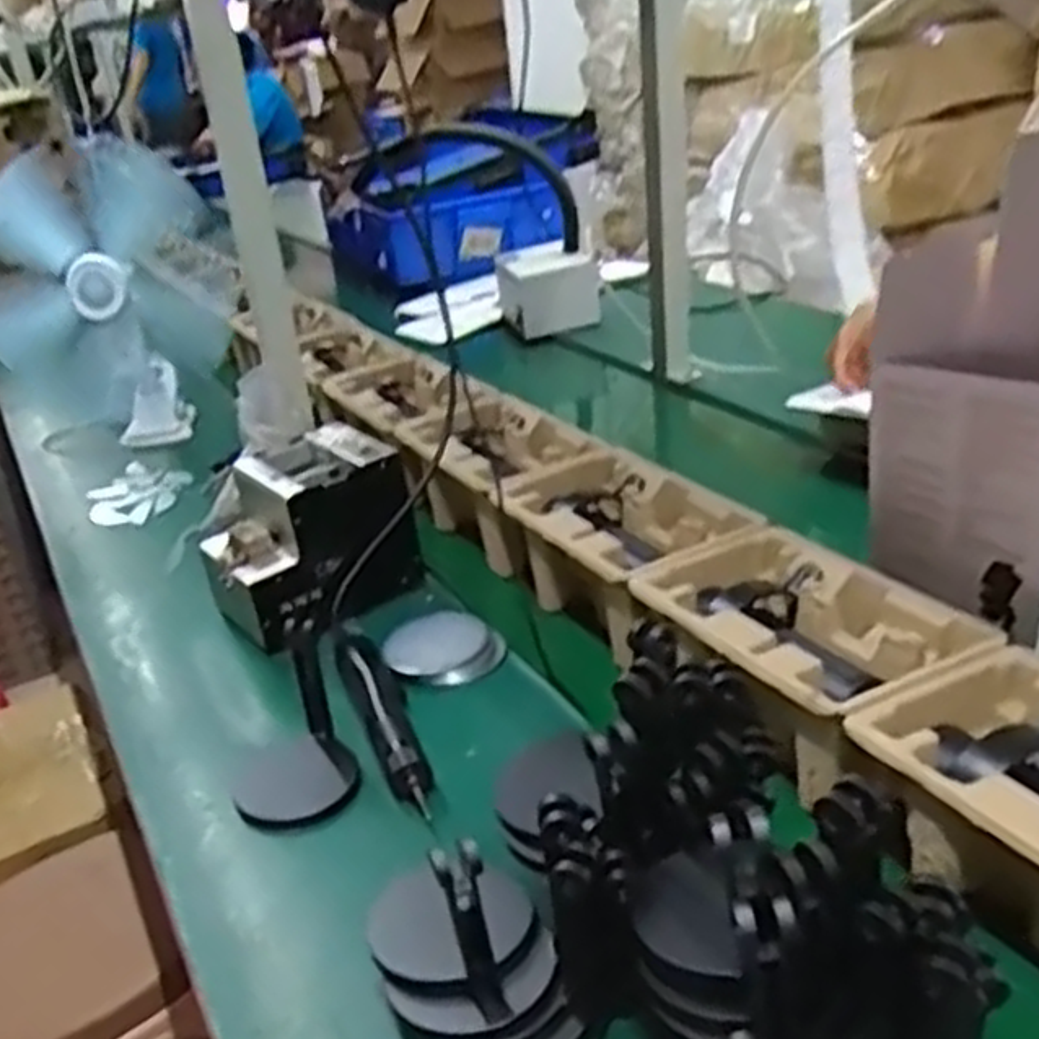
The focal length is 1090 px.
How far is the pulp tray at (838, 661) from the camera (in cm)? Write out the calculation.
Endpoints: (641, 567), (829, 789)
True span ≈ 21.1 cm
Span in the image = √((829 - 641)² + (789 - 567)²) = 291 px
Depth = focal length × true span / span in the image = 1090 × 21.1 / 291 = 79.0 cm
